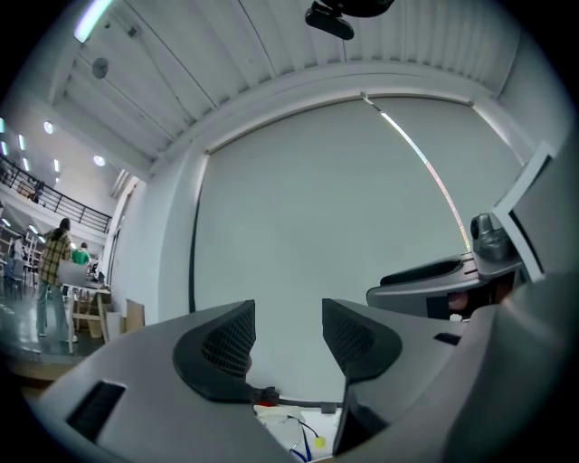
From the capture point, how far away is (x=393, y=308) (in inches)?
3.59

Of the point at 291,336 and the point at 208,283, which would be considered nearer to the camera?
the point at 291,336

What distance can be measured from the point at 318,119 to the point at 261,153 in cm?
56.9

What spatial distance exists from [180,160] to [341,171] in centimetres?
154.7

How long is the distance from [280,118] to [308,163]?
72.9 cm

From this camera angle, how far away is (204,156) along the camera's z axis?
4.111 feet

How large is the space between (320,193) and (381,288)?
70.0 cm

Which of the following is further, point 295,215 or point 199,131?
point 199,131

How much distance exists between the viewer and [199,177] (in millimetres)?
1166

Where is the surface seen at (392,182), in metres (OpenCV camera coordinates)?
(0.578, -0.282, 0.629)

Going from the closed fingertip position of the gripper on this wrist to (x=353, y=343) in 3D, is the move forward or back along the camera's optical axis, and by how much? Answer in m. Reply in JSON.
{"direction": "back", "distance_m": 0.053}

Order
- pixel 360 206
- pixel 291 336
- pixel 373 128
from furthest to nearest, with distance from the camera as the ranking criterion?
pixel 373 128 → pixel 360 206 → pixel 291 336

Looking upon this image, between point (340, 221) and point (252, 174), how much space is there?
2.364 feet

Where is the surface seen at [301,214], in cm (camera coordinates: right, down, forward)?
(7.3, -9.8, 73.9)

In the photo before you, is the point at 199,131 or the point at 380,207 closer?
the point at 380,207

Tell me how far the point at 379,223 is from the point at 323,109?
1.155 meters

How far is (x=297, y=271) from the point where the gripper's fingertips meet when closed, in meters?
0.561

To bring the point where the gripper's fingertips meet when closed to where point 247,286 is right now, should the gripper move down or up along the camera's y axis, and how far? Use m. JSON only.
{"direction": "down", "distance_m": 0.246}

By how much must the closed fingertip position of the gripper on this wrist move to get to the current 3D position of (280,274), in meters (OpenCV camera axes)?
(-0.046, 0.159, 0.565)

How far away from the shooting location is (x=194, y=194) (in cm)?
108.7

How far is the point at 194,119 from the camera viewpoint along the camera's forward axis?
112.9 cm

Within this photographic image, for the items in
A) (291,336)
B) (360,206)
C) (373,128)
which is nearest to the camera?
(291,336)

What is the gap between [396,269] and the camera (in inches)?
19.78

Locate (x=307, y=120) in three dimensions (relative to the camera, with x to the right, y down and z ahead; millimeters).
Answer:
(163, -974, 986)

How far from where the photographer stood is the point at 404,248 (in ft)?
1.692

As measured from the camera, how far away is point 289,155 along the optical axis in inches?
35.63

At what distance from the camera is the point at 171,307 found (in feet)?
2.203
